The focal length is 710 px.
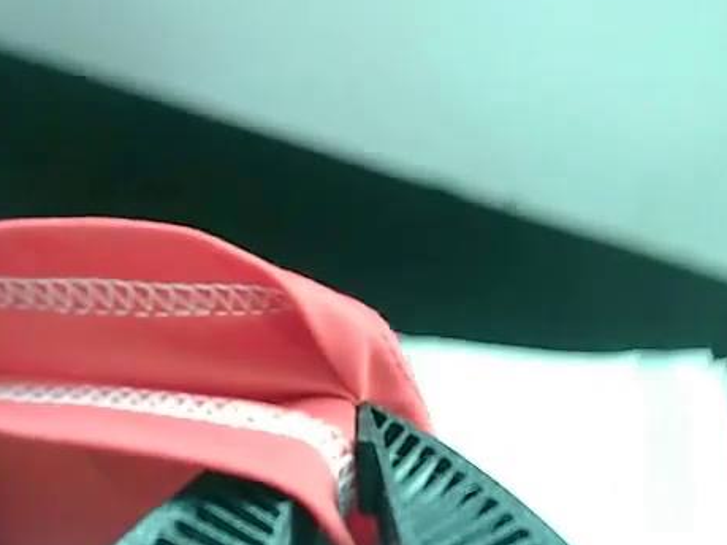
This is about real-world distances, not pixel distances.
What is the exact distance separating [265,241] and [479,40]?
0.564 ft

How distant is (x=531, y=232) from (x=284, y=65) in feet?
0.641

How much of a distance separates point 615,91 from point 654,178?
0.074 m

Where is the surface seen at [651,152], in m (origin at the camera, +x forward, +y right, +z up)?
(0.457, 0.186, 0.077)

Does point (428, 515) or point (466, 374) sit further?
point (466, 374)

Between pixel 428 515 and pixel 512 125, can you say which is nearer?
pixel 428 515

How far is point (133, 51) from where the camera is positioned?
46.8 centimetres

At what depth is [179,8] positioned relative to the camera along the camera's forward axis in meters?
0.442

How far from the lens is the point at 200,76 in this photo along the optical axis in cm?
47.3

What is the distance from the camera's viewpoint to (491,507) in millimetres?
98

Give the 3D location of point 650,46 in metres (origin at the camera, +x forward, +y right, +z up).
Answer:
(0.407, 0.164, 0.129)

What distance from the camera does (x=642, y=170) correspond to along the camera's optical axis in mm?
468

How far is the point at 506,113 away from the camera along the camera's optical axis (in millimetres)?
455

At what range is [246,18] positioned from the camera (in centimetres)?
43.9

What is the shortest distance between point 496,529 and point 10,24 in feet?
1.581

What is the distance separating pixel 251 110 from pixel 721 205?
12.72 inches

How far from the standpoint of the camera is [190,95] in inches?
18.80

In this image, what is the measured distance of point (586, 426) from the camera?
0.373 m

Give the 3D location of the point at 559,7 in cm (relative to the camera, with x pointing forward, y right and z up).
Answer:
(40.1, 11.0, 14.8)

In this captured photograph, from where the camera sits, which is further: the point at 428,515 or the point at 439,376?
the point at 439,376

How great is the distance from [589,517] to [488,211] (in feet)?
0.728

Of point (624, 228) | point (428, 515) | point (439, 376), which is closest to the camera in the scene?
point (428, 515)

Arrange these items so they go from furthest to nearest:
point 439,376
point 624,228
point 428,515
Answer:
1. point 624,228
2. point 439,376
3. point 428,515
